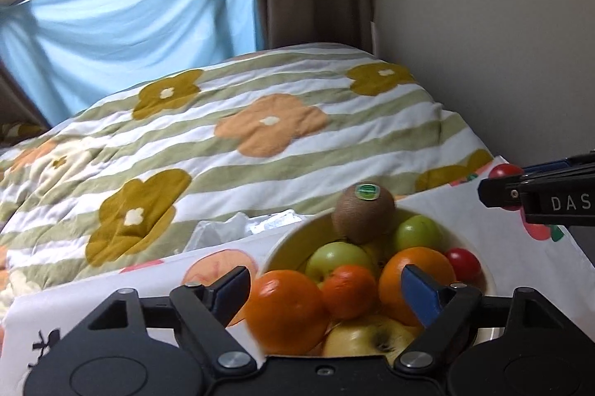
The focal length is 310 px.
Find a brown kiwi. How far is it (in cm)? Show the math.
Pixel: (364, 214)
Endpoints: (333, 226), (393, 197)
Size in the image = √((393 − 333)² + (226 − 197)²) = 67 px
True size ≈ 5.7 cm
Depth = focal length × true size ÷ size in the image = 310 × 5.7 ÷ 67 = 26.4 cm
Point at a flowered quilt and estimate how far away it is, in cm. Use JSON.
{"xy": [267, 131], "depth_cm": 75.1}
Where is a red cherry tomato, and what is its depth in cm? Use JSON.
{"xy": [465, 264], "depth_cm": 23.6}
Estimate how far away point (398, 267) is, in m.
0.20
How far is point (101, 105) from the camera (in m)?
0.92
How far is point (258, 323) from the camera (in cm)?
18.6
